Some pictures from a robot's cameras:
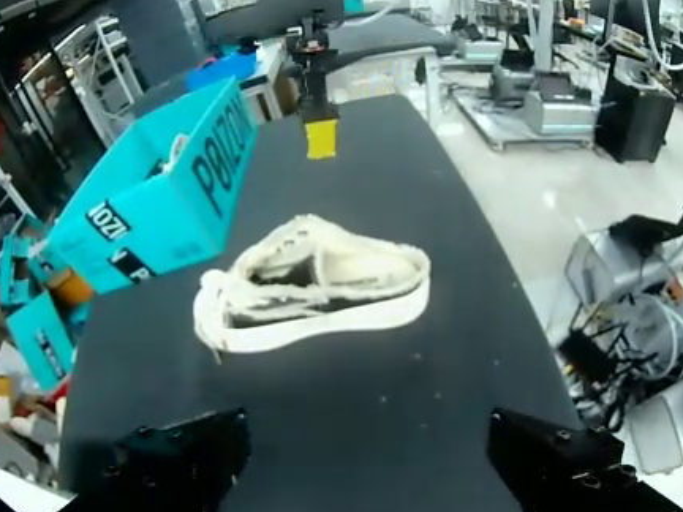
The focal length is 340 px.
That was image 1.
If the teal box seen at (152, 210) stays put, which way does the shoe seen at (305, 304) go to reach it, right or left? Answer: left
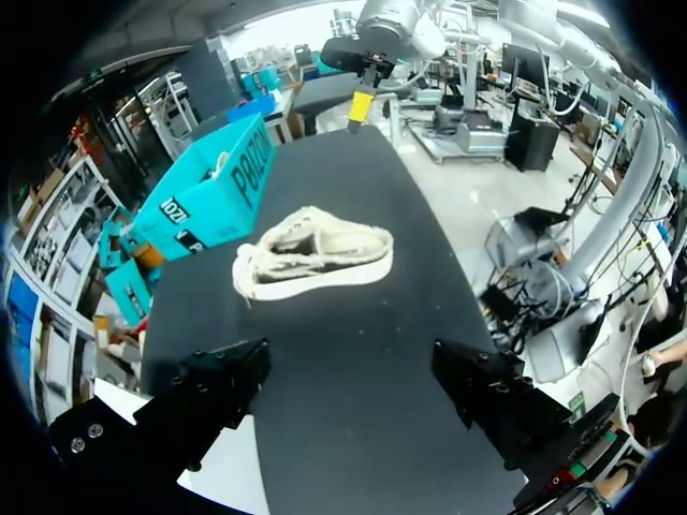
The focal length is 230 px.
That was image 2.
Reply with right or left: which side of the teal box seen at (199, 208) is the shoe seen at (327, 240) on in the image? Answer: right
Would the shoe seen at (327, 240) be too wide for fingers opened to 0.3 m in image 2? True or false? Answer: False.
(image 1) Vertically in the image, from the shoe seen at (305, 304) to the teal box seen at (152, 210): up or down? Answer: up
